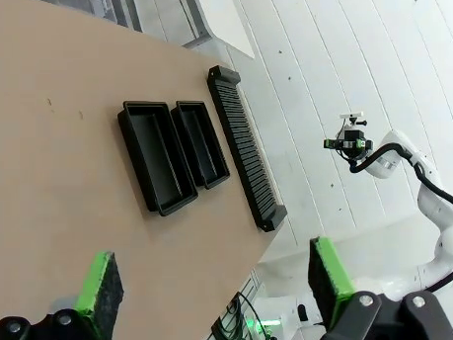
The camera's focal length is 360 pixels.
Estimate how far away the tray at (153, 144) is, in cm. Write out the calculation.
Actual span ~ 19.1 cm
Edge pixels: (138, 102), (176, 210)
Span in the image = sqrt((176 - 138)**2 + (210 - 102)**2) = 114 px
Depth = focal length * actual span / span in the image = 360 * 19.1 / 114 = 60.3 cm
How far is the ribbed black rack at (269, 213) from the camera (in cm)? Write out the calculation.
Actual span ~ 47.4 cm
Edge pixels: (218, 66), (275, 229)
Span in the image = sqrt((275 - 218)**2 + (229 - 66)**2) = 173 px
Depth = focal length * actual span / span in the image = 360 * 47.4 / 173 = 98.6 cm
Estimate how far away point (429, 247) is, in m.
1.80
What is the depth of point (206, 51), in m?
2.31
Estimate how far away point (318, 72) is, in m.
2.06
